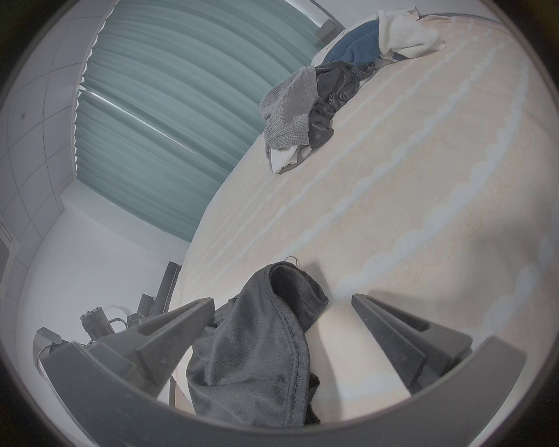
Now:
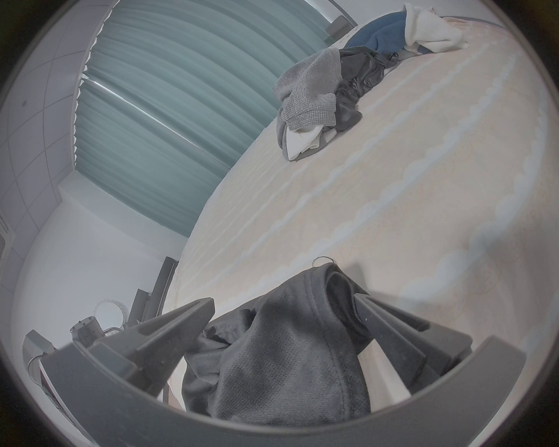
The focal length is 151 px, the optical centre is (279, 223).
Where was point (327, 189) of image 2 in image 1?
[298, 202]
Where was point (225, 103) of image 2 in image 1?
[220, 111]
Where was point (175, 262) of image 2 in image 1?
[178, 266]
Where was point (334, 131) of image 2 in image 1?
[309, 148]
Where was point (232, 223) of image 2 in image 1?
[229, 229]
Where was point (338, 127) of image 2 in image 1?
[312, 144]
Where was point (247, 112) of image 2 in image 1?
[243, 119]
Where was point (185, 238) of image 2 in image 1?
[187, 243]
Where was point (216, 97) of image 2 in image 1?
[212, 106]
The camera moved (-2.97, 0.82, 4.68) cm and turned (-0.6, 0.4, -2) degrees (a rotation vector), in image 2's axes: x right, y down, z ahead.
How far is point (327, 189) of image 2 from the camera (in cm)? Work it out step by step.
Same point in image 1: (298, 202)
Lens distortion: small
Corrected for the turn = (298, 202) rotated by (0.6, -0.4, 2) degrees = (298, 201)
Parallax in x = 298 - 327 = -29 px
Pixels from centre = 298 - 279 = 19 px
Depth = (focal length * move right - pixels from centre * move ahead) / parallax = (151 * (-2.97) - 19 * 4.68) / (-29) = (-448.47 - 88.92) / (-29) = -537.39 / (-29) = 18.5 cm
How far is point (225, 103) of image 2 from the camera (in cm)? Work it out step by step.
Same point in image 1: (220, 111)
Lens distortion: too large to triangulate
Depth ≈ 108.8 cm
